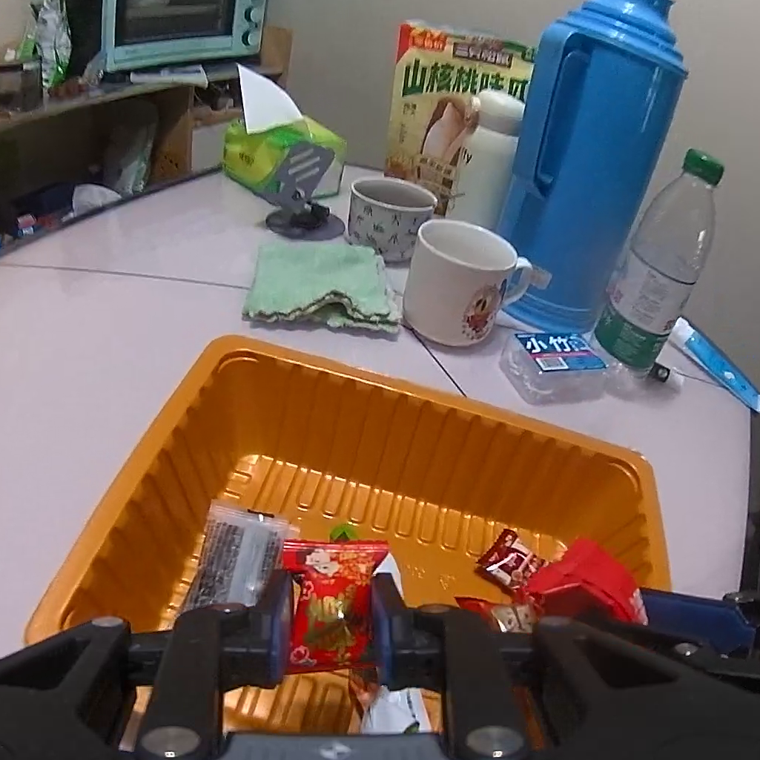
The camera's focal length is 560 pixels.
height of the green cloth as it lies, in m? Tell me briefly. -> The green cloth rises 0.034 m from the table.
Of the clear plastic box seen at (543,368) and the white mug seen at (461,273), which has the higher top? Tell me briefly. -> The one that's taller is the white mug.
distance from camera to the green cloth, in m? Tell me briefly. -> The distance from the camera to the green cloth is 0.450 m.
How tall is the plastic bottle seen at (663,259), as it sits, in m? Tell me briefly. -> As it sits, the plastic bottle seen at (663,259) is 0.217 m tall.
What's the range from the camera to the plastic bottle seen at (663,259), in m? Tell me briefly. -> The plastic bottle seen at (663,259) appears at a camera distance of 0.356 m.
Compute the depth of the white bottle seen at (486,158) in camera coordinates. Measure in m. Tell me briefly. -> In camera coordinates, the white bottle seen at (486,158) has a depth of 0.502 m.
